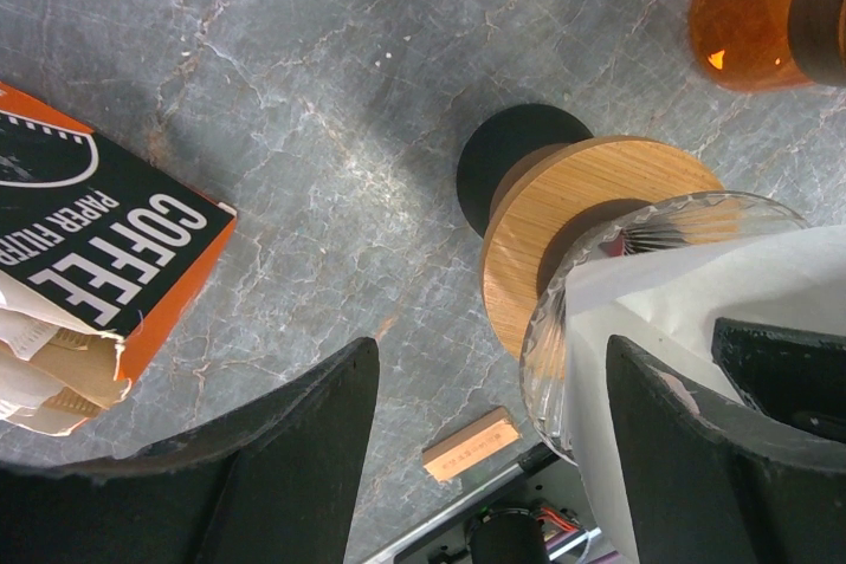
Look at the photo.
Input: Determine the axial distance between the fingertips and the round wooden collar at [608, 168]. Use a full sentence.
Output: Counting only the direction the gripper points, the round wooden collar at [608, 168] is ahead of the jaw tips by 0.059 m.
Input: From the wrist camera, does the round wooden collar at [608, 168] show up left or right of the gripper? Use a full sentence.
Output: Relative to the gripper, the round wooden collar at [608, 168] is on the right.
